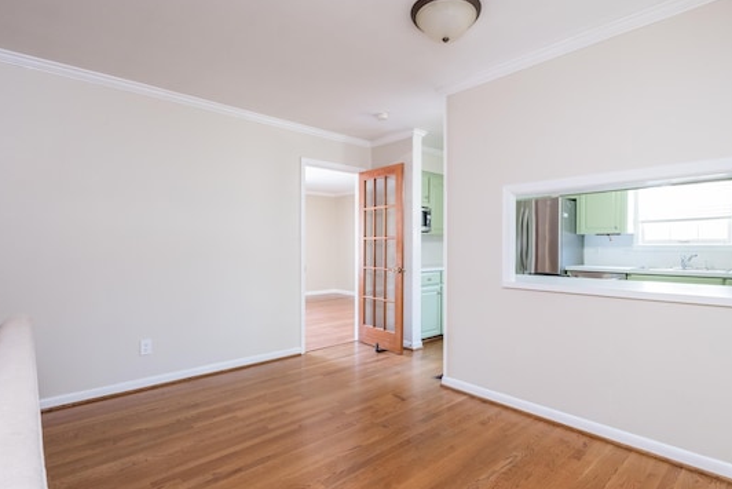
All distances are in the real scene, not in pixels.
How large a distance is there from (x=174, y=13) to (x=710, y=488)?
3.89 m

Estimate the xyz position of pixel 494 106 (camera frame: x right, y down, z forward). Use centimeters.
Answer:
(100, -105, 306)

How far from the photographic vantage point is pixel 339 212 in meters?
9.94

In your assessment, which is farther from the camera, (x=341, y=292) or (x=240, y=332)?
(x=341, y=292)

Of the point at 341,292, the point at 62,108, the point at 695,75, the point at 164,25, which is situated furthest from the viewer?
the point at 341,292

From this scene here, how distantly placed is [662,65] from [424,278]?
3172 mm

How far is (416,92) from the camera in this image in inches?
138

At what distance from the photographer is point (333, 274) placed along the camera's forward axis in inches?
389

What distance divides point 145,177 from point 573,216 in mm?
4706

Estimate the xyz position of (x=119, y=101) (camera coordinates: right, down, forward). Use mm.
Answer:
(-1988, -1153, 3409)

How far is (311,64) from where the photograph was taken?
9.88ft

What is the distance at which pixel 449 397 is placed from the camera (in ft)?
10.4

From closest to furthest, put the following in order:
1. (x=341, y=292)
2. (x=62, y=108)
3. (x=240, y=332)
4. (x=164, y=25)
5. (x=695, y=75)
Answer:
1. (x=695, y=75)
2. (x=164, y=25)
3. (x=62, y=108)
4. (x=240, y=332)
5. (x=341, y=292)

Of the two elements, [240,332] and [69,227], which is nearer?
[69,227]

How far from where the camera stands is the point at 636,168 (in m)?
2.33

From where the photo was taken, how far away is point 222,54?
9.51 feet

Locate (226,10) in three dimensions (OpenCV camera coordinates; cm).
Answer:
(-79, -134, 239)

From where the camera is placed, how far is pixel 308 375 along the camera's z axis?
12.5 feet

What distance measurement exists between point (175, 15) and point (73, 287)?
7.00 feet

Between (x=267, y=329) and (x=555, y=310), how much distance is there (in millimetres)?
2849

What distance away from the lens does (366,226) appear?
16.7 feet

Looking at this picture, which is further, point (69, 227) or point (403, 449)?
point (69, 227)

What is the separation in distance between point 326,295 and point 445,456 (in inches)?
292
